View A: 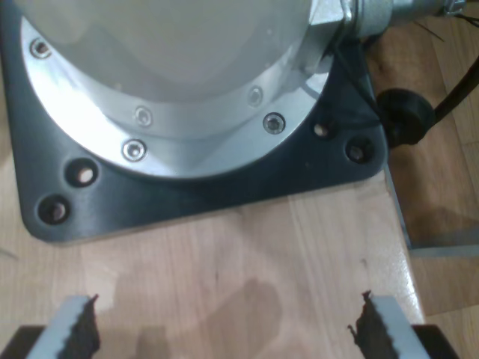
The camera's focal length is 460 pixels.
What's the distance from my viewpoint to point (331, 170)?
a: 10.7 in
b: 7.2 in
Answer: b
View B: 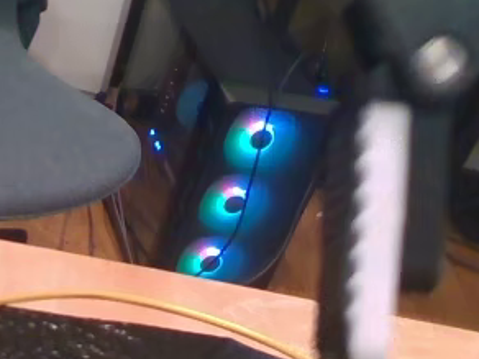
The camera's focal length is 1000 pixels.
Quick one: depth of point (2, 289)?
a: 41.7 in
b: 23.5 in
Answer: b
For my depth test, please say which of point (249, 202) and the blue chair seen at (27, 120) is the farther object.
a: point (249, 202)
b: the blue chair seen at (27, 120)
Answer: a
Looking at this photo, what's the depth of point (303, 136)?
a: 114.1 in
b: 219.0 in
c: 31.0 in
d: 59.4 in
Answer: d
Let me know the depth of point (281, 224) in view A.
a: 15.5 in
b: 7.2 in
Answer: b
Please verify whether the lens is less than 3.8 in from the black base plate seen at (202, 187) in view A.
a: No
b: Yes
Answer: a
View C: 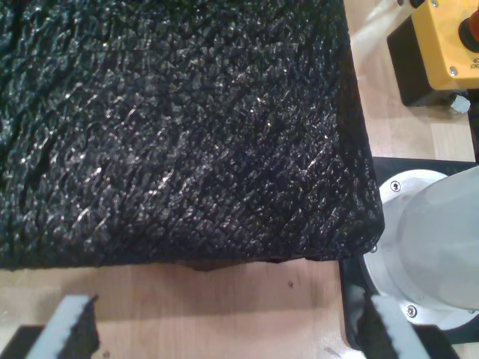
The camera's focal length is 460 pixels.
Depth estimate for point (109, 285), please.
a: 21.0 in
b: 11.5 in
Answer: b
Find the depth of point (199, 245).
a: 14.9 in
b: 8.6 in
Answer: b
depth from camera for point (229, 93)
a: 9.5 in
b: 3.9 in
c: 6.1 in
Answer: a
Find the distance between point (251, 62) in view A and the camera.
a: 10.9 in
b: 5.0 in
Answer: b
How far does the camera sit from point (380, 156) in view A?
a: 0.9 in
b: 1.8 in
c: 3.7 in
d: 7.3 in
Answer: d
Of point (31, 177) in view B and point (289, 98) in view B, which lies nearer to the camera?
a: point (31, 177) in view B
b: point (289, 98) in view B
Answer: a
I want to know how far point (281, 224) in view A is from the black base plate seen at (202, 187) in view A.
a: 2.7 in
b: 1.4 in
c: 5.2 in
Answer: b
